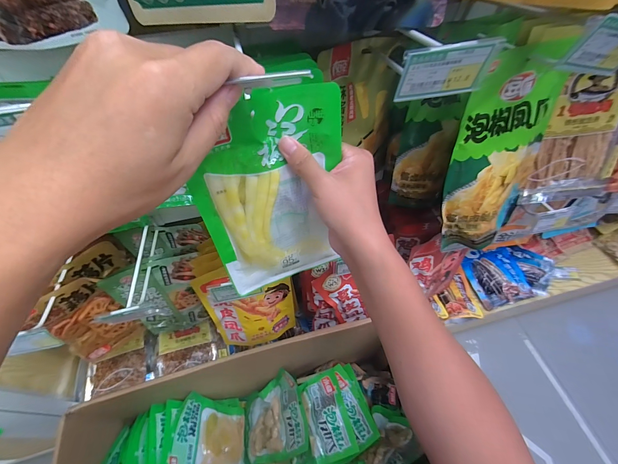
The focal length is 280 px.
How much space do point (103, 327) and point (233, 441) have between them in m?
0.371

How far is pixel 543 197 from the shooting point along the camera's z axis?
49.7 cm

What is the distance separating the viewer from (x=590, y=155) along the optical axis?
0.452 m

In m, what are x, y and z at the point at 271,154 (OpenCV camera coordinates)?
(-0.035, -0.074, 0.265)

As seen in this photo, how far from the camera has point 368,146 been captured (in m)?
0.469

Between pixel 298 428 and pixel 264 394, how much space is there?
0.435 ft

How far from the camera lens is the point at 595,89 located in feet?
1.304

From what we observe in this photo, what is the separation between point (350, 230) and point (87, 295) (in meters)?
0.519

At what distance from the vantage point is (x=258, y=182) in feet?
0.895

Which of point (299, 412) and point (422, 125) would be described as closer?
point (422, 125)

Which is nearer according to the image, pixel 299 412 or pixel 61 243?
pixel 61 243

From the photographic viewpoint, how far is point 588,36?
0.771 feet

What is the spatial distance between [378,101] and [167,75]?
36.6cm

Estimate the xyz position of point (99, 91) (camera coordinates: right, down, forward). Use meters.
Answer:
(-0.090, -0.060, 0.119)

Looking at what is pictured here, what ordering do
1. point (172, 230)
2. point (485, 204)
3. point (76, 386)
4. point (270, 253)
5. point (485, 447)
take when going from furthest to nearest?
1. point (76, 386)
2. point (172, 230)
3. point (485, 204)
4. point (270, 253)
5. point (485, 447)

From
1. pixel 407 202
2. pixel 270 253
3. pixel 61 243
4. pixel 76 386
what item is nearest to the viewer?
pixel 61 243

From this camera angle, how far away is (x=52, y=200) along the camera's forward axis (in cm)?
12.0

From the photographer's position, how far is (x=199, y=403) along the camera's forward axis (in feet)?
1.988

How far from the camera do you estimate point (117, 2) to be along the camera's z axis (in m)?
0.275

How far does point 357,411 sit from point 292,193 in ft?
1.837

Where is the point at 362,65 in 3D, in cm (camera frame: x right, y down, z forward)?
(7.1, -22.1, 37.0)

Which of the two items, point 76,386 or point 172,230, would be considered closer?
point 172,230

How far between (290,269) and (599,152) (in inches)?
20.69
